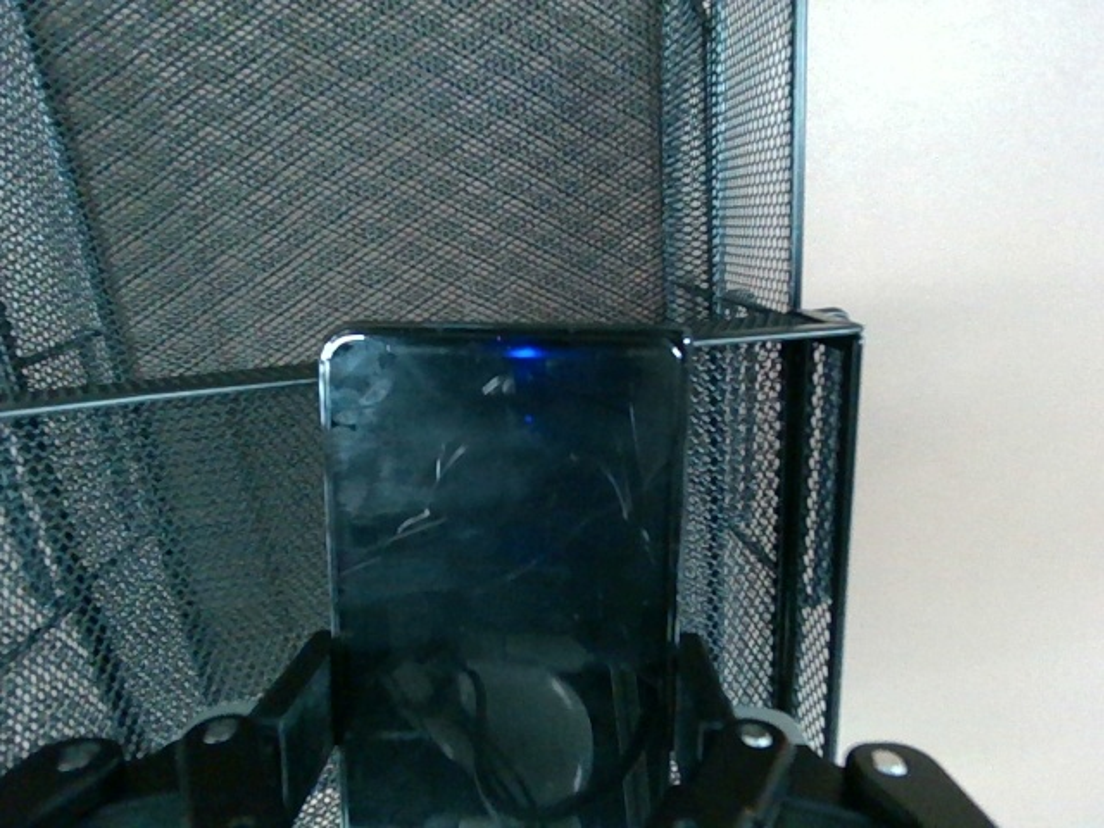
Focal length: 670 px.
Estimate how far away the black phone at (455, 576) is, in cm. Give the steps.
Physical size ~ 7.3 cm
Edges: (331, 575), (672, 579)
Apparent size = sqrt((672 - 331)**2 + (579 - 575)**2) = 341 px
Distance = focal length * physical size / apparent size = 670 * 7.3 / 341 = 14.3 cm
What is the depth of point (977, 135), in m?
0.302
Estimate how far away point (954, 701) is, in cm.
39.5
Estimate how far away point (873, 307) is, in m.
0.319
